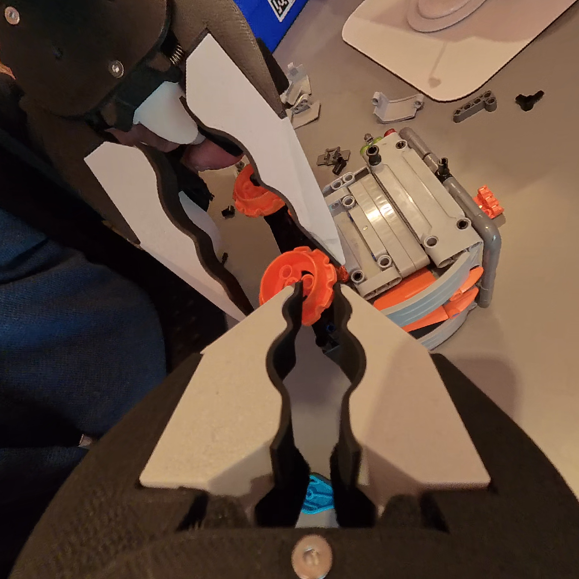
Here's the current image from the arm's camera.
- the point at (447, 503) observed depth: 55 mm
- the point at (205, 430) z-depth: 72 mm
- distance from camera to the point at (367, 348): 94 mm
